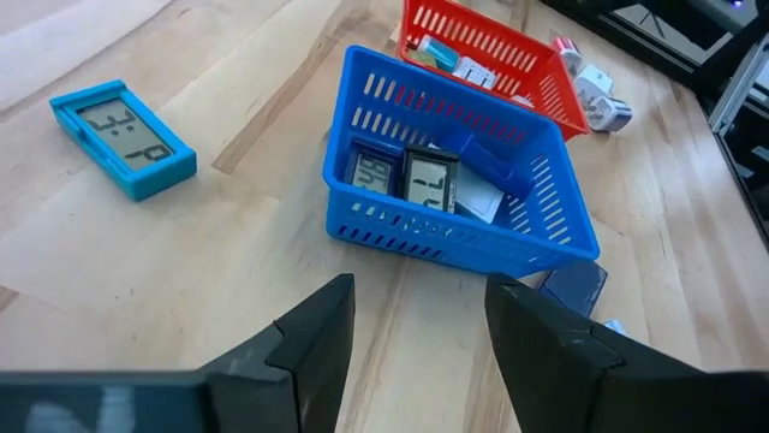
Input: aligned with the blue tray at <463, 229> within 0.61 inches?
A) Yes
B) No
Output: B) No
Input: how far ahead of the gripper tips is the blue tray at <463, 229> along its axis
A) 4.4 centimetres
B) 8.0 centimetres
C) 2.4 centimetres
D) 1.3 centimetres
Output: B) 8.0 centimetres
